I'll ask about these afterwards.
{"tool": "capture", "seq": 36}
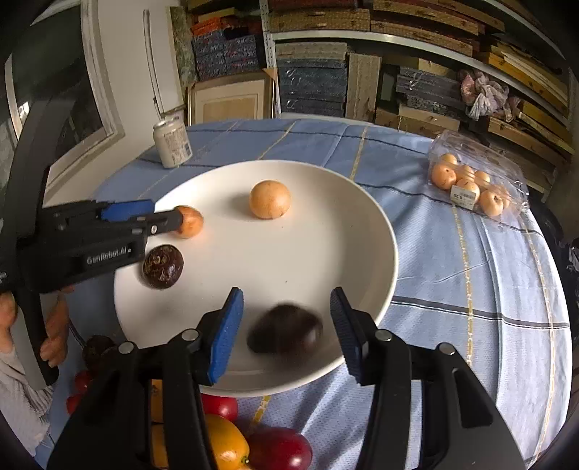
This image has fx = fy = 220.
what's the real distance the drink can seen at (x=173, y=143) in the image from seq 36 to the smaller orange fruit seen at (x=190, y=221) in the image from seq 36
230 mm

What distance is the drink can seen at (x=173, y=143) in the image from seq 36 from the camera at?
337 mm

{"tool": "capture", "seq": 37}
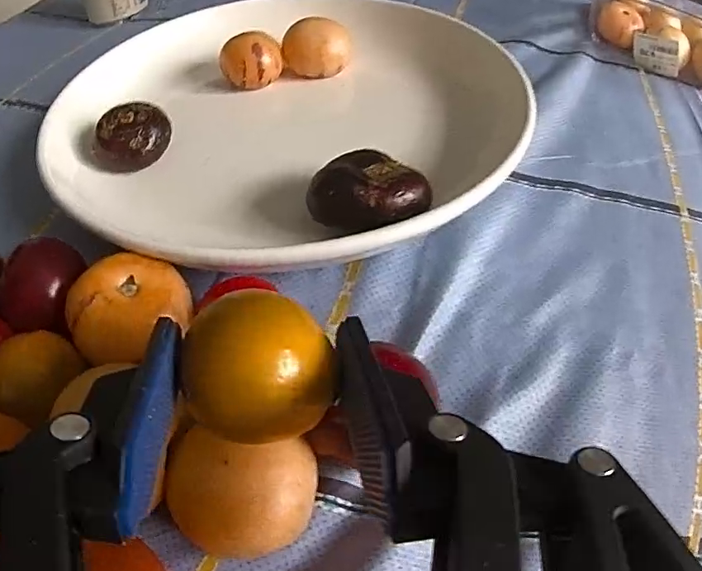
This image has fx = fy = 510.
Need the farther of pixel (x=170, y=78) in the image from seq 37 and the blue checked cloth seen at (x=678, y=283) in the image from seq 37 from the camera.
pixel (x=170, y=78) in the image from seq 37

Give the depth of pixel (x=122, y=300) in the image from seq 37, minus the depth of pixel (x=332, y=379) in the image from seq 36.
23 mm

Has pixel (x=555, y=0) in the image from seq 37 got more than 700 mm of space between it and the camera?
no

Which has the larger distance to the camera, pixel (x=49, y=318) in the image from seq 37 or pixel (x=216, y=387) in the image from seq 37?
pixel (x=49, y=318) in the image from seq 37

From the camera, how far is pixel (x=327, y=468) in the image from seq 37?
151 mm

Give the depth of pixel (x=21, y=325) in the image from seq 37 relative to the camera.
156 mm

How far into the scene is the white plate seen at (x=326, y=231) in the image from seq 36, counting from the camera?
216 mm

